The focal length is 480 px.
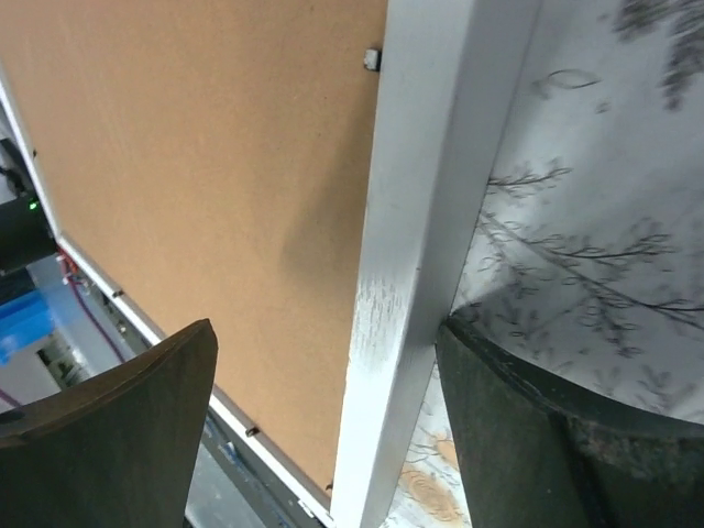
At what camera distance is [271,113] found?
0.14m

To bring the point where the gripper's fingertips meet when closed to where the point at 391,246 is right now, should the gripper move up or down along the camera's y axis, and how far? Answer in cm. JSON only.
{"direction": "up", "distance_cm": 2.4}

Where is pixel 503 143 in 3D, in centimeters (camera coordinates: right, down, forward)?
(3.5, -2.8, 11.4)

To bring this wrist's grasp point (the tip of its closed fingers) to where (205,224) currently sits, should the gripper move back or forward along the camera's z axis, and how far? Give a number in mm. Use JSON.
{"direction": "forward", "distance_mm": 53}

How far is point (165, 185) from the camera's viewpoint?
0.695 feet

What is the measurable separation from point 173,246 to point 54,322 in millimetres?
776

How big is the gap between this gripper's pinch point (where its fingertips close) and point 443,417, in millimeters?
61

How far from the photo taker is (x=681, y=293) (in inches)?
4.00

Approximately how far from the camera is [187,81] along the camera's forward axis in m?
0.17

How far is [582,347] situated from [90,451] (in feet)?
0.37

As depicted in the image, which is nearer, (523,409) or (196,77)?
(523,409)

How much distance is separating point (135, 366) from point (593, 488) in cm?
8.7

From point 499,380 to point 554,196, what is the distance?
45 mm

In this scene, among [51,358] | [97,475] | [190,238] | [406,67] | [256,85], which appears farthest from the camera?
[51,358]

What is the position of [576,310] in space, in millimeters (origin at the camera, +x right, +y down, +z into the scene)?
(55, 12, 120)

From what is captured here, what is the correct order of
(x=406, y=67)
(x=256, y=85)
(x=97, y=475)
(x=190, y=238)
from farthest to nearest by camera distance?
1. (x=190, y=238)
2. (x=256, y=85)
3. (x=406, y=67)
4. (x=97, y=475)

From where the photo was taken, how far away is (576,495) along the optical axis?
0.07 m

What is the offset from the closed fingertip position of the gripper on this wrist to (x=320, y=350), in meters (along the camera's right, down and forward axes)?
(-0.004, 0.013, 0.034)

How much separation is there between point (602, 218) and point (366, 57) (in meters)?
0.06

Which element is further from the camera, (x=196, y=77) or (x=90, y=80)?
(x=90, y=80)

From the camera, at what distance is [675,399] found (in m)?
0.11

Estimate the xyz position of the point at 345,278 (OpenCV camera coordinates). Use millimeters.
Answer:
(-2, 5, 152)

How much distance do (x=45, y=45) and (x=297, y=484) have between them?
26.9 cm

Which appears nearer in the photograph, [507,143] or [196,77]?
[507,143]

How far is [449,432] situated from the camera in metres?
0.18

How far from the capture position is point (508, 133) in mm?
112

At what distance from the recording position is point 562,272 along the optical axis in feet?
0.39
